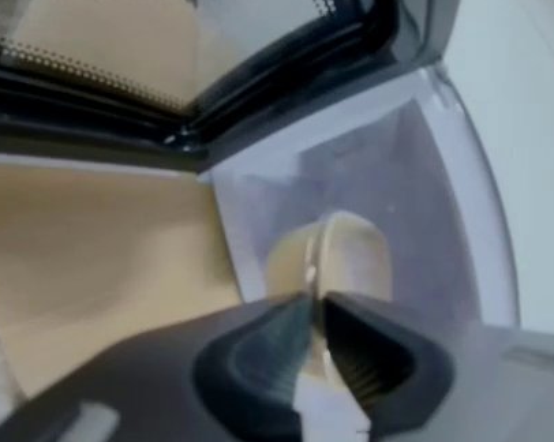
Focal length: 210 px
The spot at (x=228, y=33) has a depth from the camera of 7.3 centimetres.
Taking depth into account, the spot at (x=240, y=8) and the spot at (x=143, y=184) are 14.5 centimetres apart.
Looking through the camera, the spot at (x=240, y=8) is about 6.1 centimetres away.
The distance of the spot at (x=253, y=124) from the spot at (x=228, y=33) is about 6.3 centimetres.
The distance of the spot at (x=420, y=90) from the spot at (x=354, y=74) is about 5.4 centimetres.
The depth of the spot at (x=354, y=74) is 9.4 centimetres.
